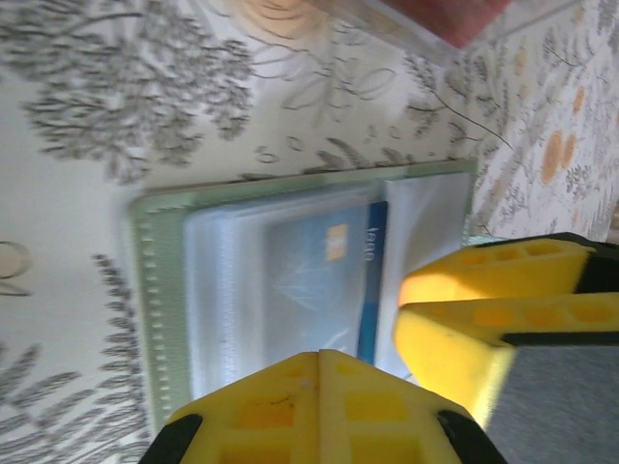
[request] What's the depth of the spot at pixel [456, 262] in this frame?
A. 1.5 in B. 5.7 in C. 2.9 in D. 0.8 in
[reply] B. 5.7 in
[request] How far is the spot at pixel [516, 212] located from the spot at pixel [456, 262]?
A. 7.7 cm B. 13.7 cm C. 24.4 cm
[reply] B. 13.7 cm
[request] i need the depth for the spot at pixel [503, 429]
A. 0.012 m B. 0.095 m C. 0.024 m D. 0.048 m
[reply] B. 0.095 m
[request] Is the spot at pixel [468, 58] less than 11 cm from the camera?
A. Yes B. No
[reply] B. No
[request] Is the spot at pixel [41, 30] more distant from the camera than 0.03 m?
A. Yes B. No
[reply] A. Yes
